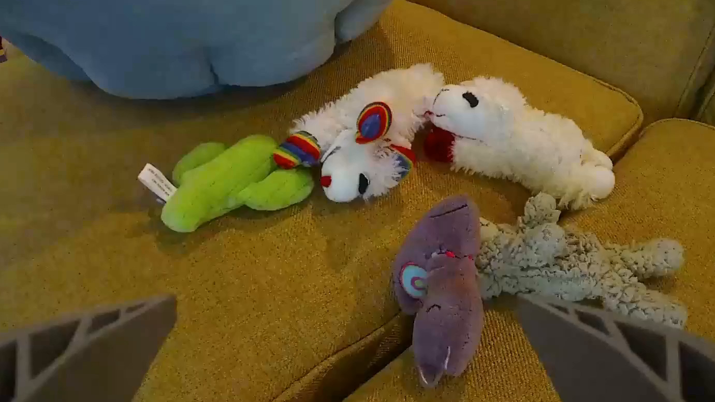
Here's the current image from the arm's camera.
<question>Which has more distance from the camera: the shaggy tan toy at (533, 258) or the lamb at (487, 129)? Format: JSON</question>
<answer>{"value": "lamb"}</answer>
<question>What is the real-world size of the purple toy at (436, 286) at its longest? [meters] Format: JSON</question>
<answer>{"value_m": 0.10}</answer>
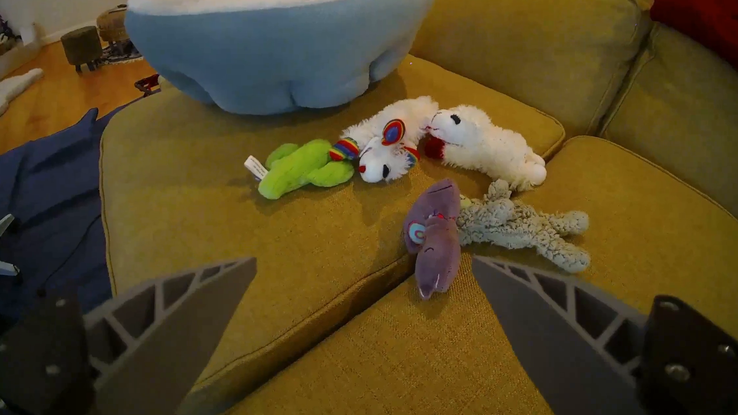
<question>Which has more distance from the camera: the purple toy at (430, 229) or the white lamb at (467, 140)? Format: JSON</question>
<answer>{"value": "white lamb"}</answer>
